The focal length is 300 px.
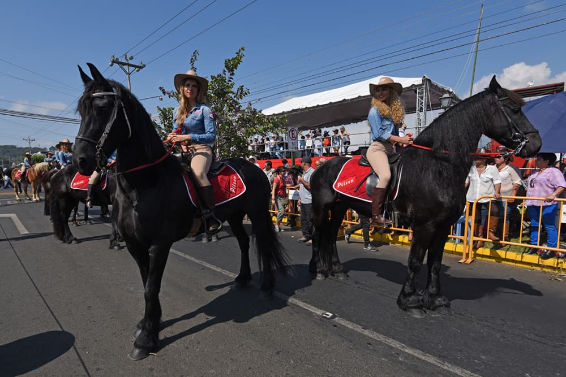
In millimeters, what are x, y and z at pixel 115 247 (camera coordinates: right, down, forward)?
(-3873, 1371, 6852)

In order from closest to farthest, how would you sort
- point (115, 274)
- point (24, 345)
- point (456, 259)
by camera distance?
point (24, 345)
point (115, 274)
point (456, 259)

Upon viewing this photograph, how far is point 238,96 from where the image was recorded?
34.3ft

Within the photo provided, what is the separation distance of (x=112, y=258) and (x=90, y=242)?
2017 mm

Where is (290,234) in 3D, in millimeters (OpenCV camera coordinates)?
(209, 1370, 8766)

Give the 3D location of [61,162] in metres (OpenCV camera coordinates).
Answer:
(-7.20, -0.85, 9.67)

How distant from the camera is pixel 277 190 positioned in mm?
9320

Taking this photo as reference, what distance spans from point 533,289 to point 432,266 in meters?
1.98

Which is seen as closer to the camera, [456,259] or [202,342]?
[202,342]

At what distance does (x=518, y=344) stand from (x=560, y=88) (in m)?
11.8

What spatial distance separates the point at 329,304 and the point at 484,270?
11.0 ft

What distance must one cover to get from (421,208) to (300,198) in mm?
4896

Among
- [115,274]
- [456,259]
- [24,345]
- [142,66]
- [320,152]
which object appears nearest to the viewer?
[24,345]

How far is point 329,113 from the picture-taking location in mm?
16453

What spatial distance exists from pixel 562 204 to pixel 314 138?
38.0 ft

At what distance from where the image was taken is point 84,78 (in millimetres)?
2650

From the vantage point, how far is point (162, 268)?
9.95 ft

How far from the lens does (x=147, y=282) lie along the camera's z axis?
9.80ft

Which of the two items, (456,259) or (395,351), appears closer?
(395,351)

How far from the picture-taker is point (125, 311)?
369cm

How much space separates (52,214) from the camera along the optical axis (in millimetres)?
7785

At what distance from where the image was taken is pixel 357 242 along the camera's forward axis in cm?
763

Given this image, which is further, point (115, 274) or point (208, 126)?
point (115, 274)
